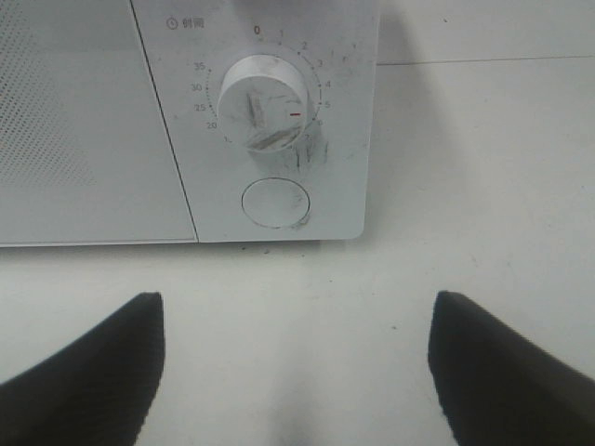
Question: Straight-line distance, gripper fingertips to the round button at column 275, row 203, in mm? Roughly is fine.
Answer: The round button at column 275, row 203 is 126 mm away.

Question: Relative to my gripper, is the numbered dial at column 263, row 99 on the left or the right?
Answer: My answer: left.

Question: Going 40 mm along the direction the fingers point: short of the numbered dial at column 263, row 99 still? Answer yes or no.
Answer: yes

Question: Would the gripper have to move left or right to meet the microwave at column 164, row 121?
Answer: I'm going with left.

